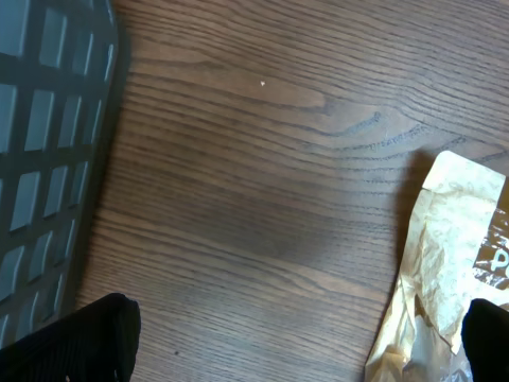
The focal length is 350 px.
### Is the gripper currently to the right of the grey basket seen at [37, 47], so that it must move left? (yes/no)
Yes.

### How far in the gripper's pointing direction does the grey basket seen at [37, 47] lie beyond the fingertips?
74mm.

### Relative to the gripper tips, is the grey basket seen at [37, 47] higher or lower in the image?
Higher.

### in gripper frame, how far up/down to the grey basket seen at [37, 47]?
Up: 64mm.

